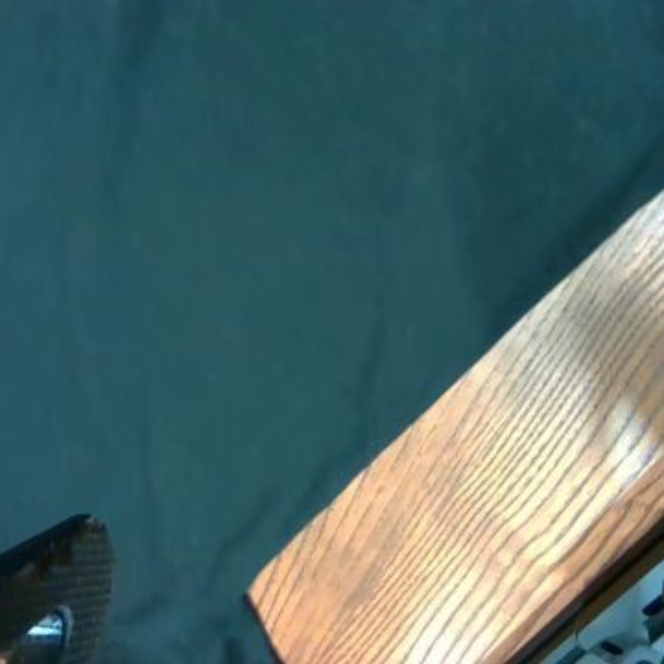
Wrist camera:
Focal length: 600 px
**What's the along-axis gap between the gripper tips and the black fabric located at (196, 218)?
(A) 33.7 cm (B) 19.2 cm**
B

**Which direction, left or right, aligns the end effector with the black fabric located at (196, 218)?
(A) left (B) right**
A

